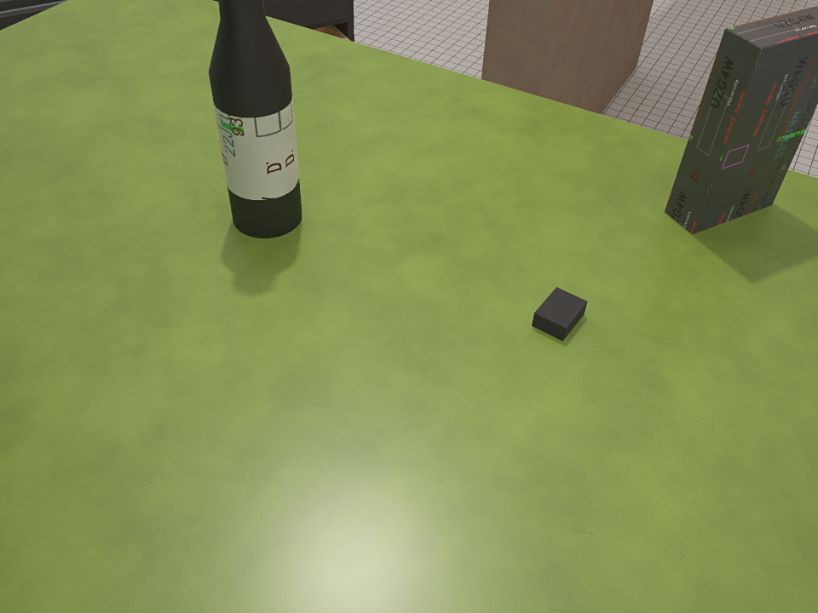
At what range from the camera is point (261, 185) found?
60.8 cm

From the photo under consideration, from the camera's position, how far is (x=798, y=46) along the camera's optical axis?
56.6 cm

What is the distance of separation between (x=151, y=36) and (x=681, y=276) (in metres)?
0.667

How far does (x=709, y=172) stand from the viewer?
62.7cm

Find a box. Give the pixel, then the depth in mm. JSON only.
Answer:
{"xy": [748, 121], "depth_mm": 597}

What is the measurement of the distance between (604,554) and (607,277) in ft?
0.815

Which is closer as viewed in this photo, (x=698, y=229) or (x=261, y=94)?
(x=261, y=94)

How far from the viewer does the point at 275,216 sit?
633mm

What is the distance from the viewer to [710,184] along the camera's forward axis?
63.0cm

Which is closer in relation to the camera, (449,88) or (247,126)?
(247,126)

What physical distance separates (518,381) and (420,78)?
442mm

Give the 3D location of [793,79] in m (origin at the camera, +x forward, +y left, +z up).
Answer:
(0.590, -0.297, 0.175)

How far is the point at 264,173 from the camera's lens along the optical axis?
1.972 feet

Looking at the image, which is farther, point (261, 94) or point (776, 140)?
point (776, 140)

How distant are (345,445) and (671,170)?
0.439 m

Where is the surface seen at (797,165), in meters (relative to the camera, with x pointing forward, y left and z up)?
(1.862, -0.945, 0.343)

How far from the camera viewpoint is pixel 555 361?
21.93 inches

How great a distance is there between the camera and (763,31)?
0.566 m
